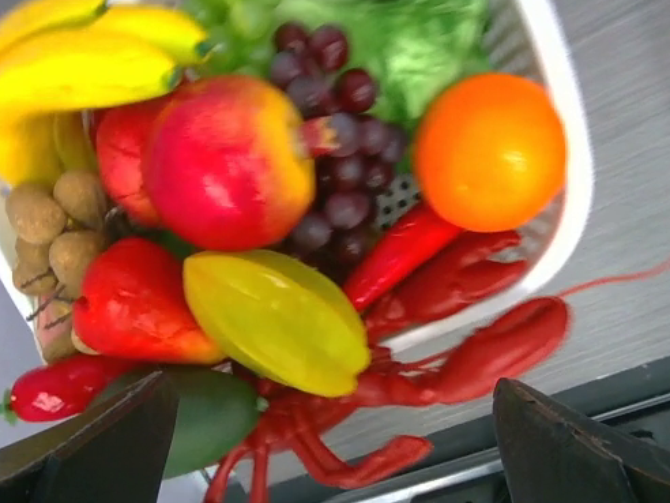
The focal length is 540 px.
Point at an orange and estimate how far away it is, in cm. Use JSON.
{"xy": [490, 151], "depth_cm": 24.0}
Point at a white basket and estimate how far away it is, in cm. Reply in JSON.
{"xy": [524, 41], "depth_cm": 27.1}
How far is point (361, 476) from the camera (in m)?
0.269
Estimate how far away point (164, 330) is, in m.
0.257
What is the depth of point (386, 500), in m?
0.458
